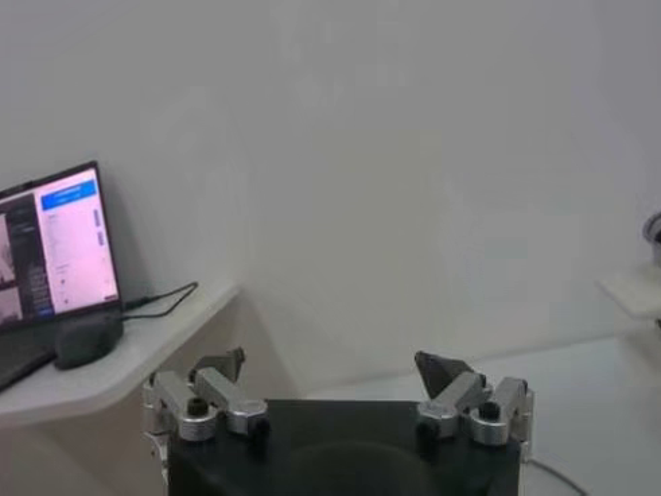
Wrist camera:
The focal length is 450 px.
The scene depth at the spot at x=89, y=179 is 70.1 cm.
The distance from the camera to the laptop at pixel x=30, y=255 comes out to 72.9 cm.
The estimated depth of the mouse at pixel x=85, y=340 from the camera is 48.5 cm.
Of the spot at x=259, y=248 and the spot at x=607, y=116, the one sitting further away is the spot at x=259, y=248.
